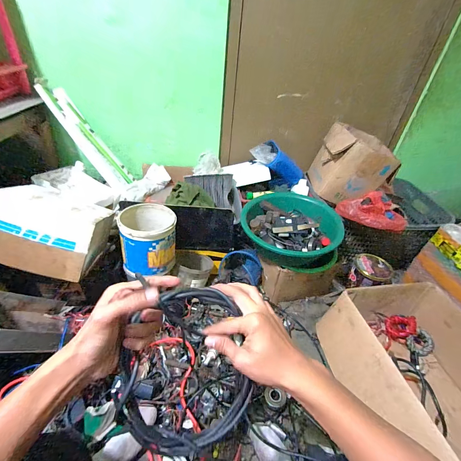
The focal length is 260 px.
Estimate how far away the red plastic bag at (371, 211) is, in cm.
93.9
